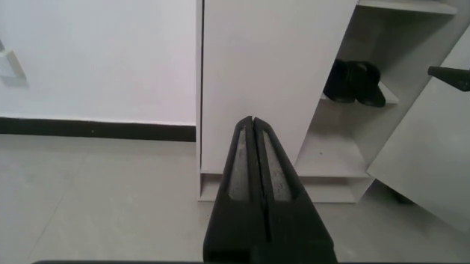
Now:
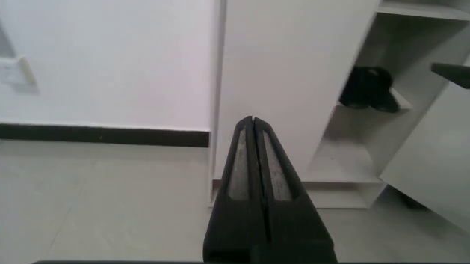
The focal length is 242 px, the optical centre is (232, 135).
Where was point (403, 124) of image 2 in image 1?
[391, 119]
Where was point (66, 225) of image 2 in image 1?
[55, 218]
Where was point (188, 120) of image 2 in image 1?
[179, 114]
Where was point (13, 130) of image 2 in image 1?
[2, 124]
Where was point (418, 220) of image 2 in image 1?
[407, 215]
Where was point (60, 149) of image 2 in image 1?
[51, 144]
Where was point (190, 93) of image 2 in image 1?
[180, 87]
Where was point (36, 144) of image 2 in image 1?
[26, 138]
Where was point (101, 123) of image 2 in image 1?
[92, 118]
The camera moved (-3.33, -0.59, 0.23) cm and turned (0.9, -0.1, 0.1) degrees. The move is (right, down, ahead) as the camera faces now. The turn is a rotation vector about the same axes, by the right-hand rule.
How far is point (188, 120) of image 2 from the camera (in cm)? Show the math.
Same point in image 1: (179, 114)
Lens distortion: small
Without the rotation = (179, 114) rotated by (-0.9, 0.1, -0.1) degrees = (179, 118)
Parallax in x = 179 - 188 = -9 px, too small to triangulate
Depth ≈ 87.6 cm
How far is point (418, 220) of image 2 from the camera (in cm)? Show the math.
Same point in image 1: (407, 215)
Lens distortion: too large to triangulate
Depth ≈ 82.4 cm
